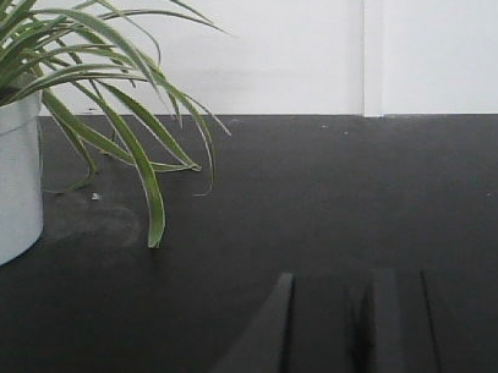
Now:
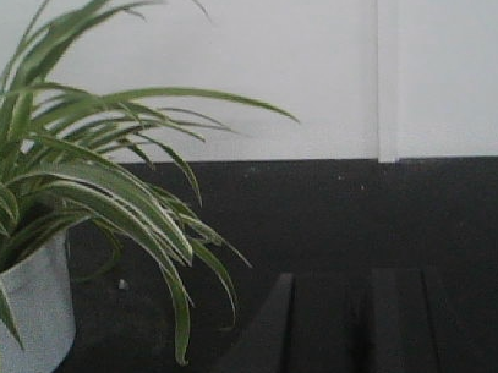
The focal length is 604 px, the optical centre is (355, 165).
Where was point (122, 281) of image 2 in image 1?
[96, 194]
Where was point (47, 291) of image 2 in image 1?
[15, 159]
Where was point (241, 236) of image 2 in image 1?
[221, 165]
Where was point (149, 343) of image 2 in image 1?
[121, 238]
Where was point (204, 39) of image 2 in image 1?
out of view
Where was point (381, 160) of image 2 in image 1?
[366, 116]
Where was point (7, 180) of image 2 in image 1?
out of view
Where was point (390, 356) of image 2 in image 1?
on the gripper
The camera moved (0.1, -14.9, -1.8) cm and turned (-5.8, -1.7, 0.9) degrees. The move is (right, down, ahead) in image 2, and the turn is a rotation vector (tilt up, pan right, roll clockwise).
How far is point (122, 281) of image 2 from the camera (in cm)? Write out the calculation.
Same point in image 1: (96, 194)
Lens distortion: small
With the camera's turn undone = (96, 194) rotated by (5.8, 1.7, -0.9) degrees = (117, 137)
Parallax in y = 137 − 281 = -144 px
Pixels from centre = 137 − 165 = -28 px
Depth = (focal length × move down − pixels from centre × move ahead) / parallax = (604 × (-14.9) − (-28) × (-1.8)) / (-144) = (-8999.6 − 50.4) / (-144) = -9050 / (-144) = 62.8 cm
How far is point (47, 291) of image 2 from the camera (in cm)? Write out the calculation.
Same point in image 1: (15, 159)
Lens distortion: small
With the camera's turn undone = (15, 159) rotated by (5.8, 1.7, -0.9) degrees = (36, 103)
Parallax in y = 103 − 291 = -188 px
Pixels from centre = 103 − 165 = -62 px
Depth = (focal length × move down − pixels from centre × move ahead) / parallax = (604 × (-14.9) − (-62) × (-1.8)) / (-188) = (-8999.6 − 111.6) / (-188) = -9111.2 / (-188) = 48.5 cm
